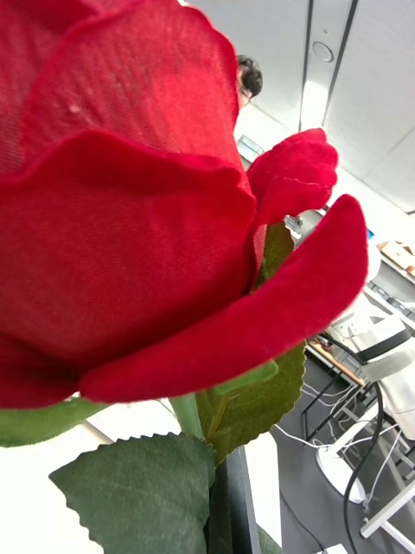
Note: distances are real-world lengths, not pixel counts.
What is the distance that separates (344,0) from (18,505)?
3.202 meters

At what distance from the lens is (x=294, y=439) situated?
273.2 centimetres

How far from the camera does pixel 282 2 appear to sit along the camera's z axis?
8.937 ft

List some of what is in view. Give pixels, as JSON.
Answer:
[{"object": "cluttered desk", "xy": [345, 364]}, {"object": "dark track", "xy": [333, 74]}, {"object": "round fitting", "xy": [323, 50]}, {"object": "white panelled ceiling", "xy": [380, 130]}]

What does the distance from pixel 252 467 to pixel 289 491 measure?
1.727 m

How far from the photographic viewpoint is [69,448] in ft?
1.613

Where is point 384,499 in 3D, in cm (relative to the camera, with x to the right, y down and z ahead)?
(136.5, 169.7, 256.1)

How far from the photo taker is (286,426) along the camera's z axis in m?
2.851

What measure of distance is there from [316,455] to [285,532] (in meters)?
1.014

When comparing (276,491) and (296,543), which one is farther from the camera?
(296,543)

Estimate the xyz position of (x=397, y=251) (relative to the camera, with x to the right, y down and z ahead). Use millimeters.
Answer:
(2429, -325, 4270)

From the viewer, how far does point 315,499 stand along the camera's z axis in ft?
7.245

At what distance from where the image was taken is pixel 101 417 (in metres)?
0.569

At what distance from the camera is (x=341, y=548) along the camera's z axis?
5.960ft

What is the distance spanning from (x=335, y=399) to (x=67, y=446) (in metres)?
3.895

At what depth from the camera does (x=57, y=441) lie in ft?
1.602
